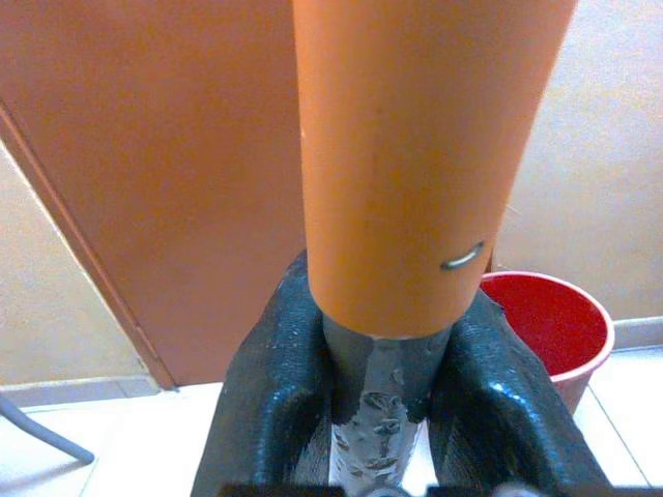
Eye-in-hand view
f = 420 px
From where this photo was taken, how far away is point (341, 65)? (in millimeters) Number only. 44
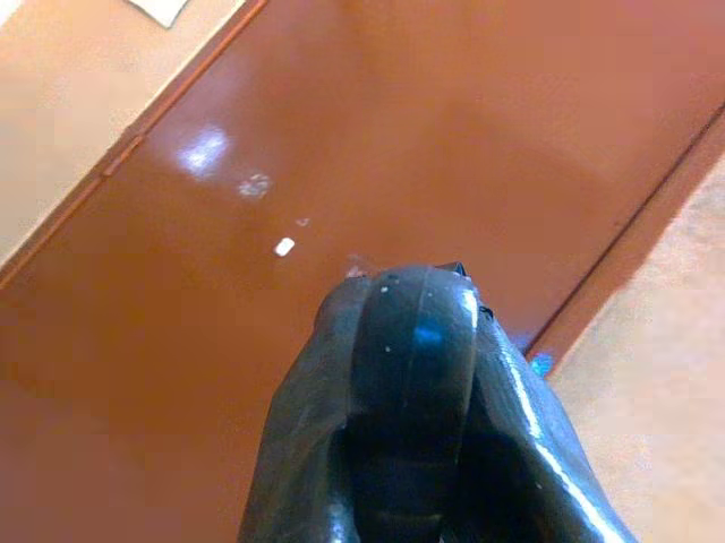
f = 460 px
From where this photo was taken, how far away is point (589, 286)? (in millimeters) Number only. 690
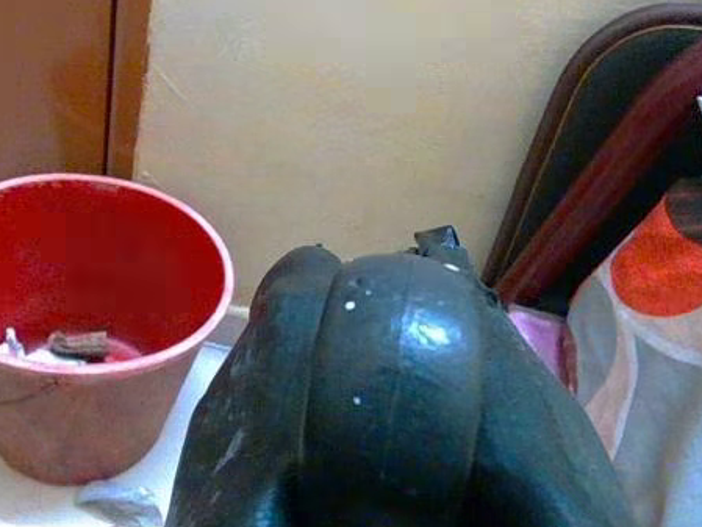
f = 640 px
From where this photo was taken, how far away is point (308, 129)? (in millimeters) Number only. 699
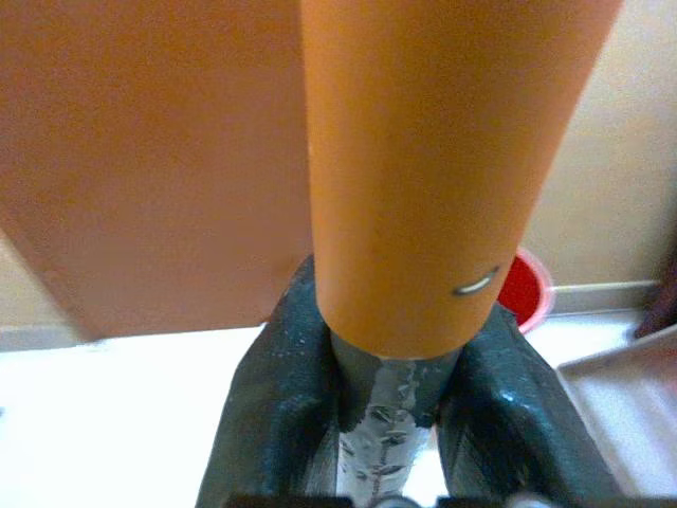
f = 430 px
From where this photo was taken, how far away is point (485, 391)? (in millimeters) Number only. 60
